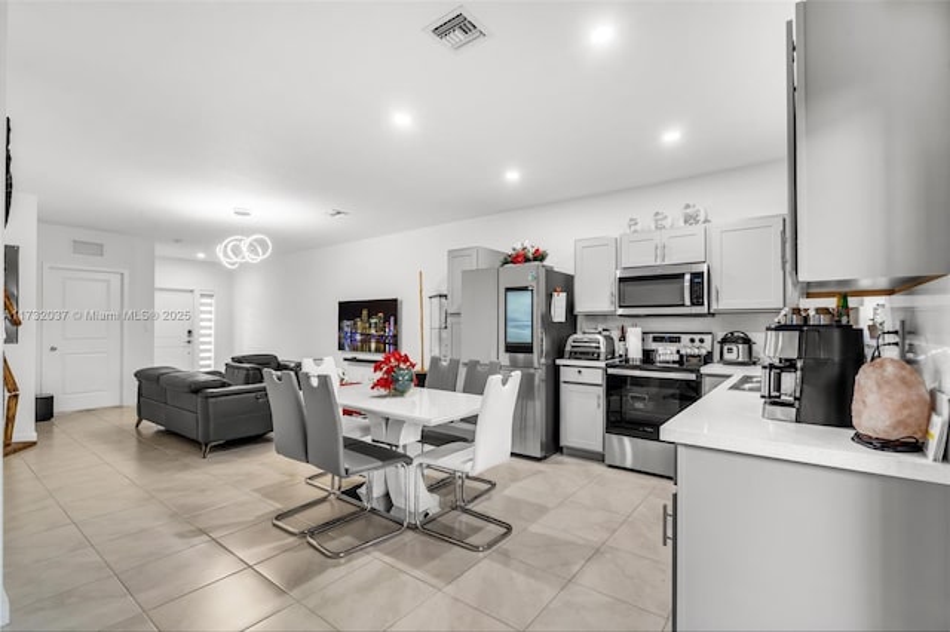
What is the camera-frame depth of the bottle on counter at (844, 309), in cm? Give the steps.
Edge pixels: (841, 293), (844, 324)
Actual size across the view ≈ 12.0 cm
Apparent size = √((844 - 841)² + (324 - 293)²) = 31 px
Focal length ≈ 460 px
Distance = focal length × actual size / apparent size = 460 × 12.0 / 31 = 178.1 cm
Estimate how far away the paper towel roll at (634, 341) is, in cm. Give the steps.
Edge pixels: (633, 326), (634, 361)
Actual size across the view ≈ 33.5 cm
Apparent size = √((634 - 633)² + (361 - 326)²) = 35 px
Distance = focal length × actual size / apparent size = 460 × 33.5 / 35 = 440.3 cm
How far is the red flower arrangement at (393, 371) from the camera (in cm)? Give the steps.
Edge pixels: (372, 371), (415, 371)
Actual size across the view ≈ 30.0 cm
Apparent size = 415 - 372 = 43 px
Distance = focal length × actual size / apparent size = 460 × 30.0 / 43 = 320.9 cm
